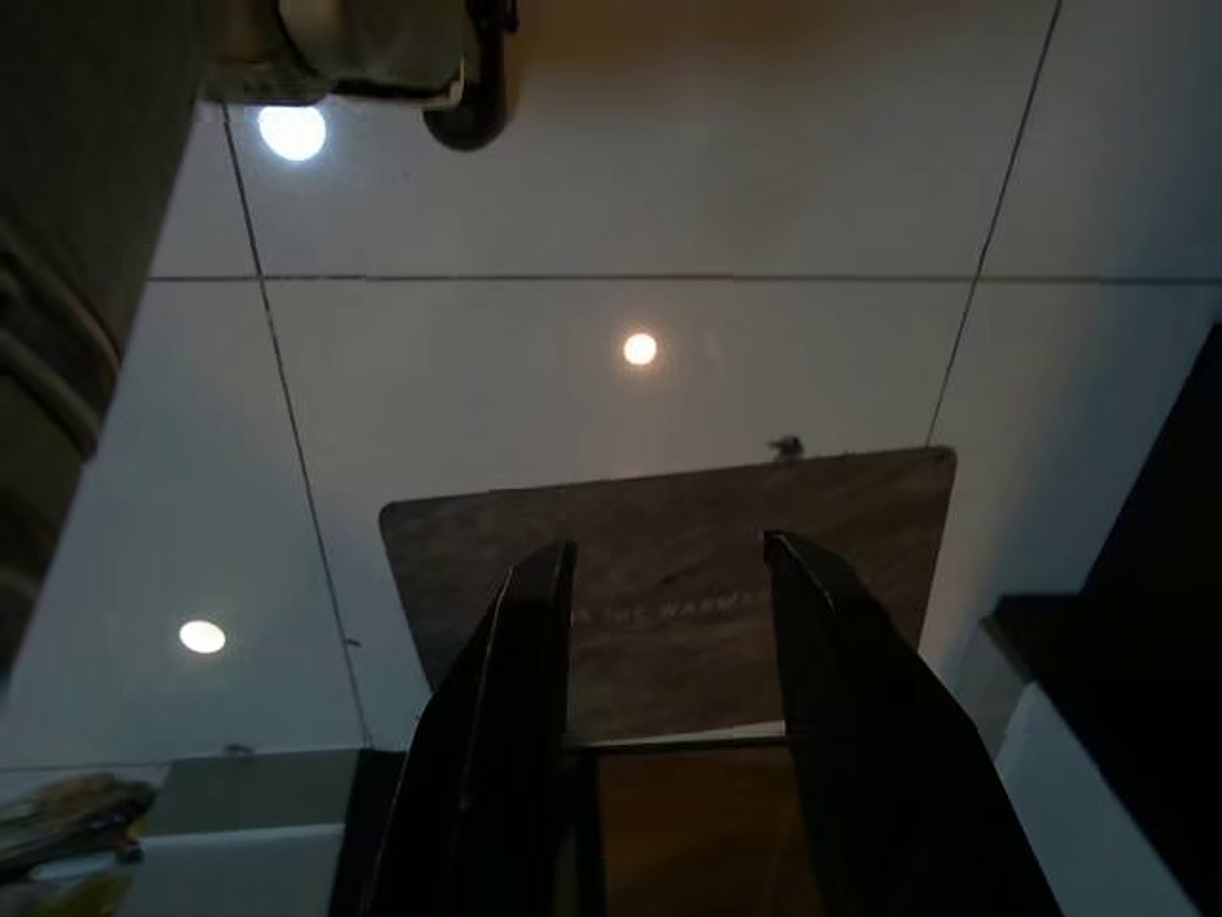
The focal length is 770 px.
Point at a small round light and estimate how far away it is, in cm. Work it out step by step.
Location: (294, 132)
Edges: (260, 134), (325, 134)
Apparent size = 325 - 260 = 65 px
True size ~ 4.7 cm
Distance = focal length * true size / apparent size = 770 * 4.7 / 65 = 55.7 cm
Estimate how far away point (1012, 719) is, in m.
0.841
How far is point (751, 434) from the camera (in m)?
0.719
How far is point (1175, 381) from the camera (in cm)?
72.8
